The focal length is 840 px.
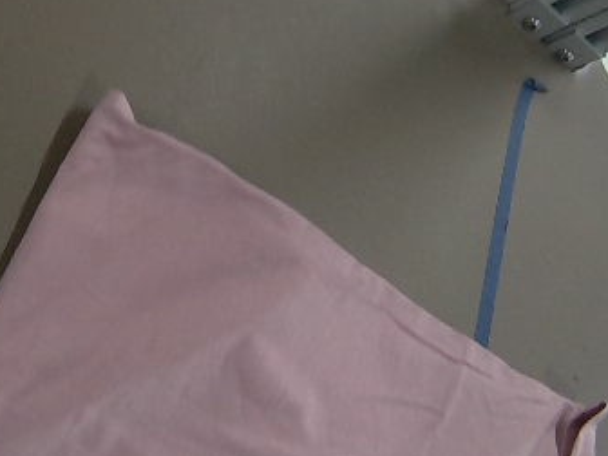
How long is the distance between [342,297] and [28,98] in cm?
16.0

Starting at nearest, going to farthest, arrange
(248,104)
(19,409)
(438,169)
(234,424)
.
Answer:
(19,409) → (234,424) → (248,104) → (438,169)

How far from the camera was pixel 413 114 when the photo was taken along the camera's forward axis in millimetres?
437

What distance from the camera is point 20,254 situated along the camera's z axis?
0.282 meters

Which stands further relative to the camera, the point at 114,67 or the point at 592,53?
the point at 592,53

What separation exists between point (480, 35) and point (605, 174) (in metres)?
0.124

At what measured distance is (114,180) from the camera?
1.021 feet

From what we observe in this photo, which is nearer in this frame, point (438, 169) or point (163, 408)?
point (163, 408)

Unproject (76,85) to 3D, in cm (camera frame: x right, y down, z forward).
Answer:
(-8.6, -5.4, 31.1)

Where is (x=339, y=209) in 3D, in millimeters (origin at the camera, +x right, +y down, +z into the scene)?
(16, -9, 387)

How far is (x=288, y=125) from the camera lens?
1.243 ft

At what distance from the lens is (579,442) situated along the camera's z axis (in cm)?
45.7

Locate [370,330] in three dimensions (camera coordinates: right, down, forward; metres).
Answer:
(0.028, 0.044, 0.381)

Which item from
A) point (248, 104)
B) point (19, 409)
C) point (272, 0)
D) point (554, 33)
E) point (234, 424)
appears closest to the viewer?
point (19, 409)

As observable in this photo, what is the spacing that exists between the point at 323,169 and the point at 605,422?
217 mm

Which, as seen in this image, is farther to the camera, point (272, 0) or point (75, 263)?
point (272, 0)

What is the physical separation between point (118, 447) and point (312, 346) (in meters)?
0.098

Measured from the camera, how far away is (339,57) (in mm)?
411

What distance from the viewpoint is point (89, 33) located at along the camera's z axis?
32.0 cm

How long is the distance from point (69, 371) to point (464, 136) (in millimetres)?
260

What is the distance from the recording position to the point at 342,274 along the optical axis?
14.88 inches

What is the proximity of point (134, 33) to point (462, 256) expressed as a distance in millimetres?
201

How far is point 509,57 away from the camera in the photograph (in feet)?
1.663
